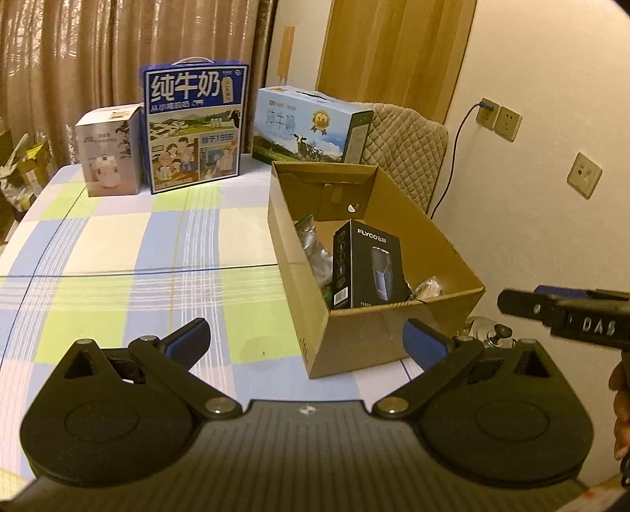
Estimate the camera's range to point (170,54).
115.2 cm

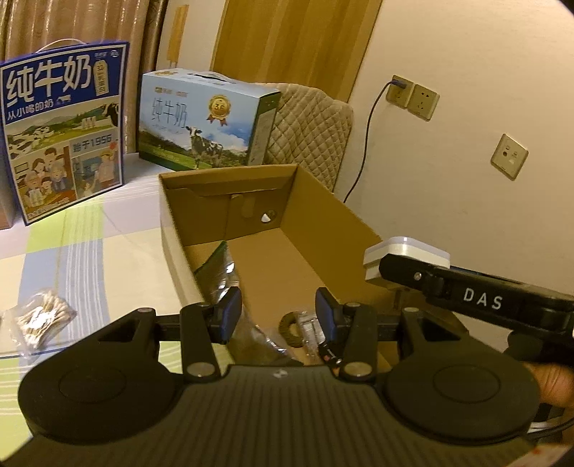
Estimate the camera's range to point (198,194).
34.1 cm

